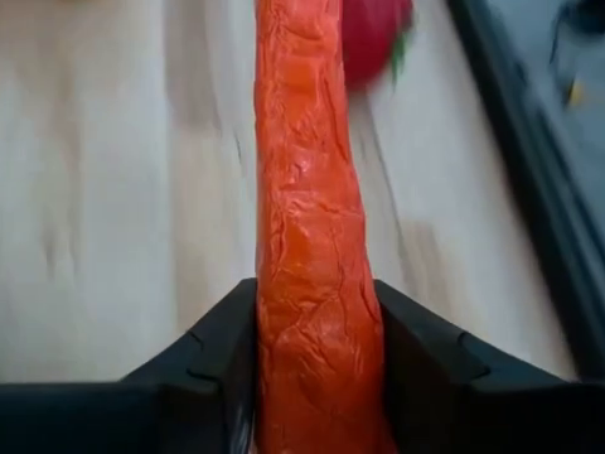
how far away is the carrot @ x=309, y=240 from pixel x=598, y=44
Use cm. My estimate is 279.4 cm.
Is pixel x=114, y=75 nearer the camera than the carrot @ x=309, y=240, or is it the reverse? Should be the carrot @ x=309, y=240.
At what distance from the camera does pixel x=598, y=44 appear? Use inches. 87.3 in.
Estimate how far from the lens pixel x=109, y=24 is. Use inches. Maybe 9.3 in.
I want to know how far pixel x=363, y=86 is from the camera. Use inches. Its depth is about 9.8 in.
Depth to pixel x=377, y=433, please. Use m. The depth is 0.082 m.
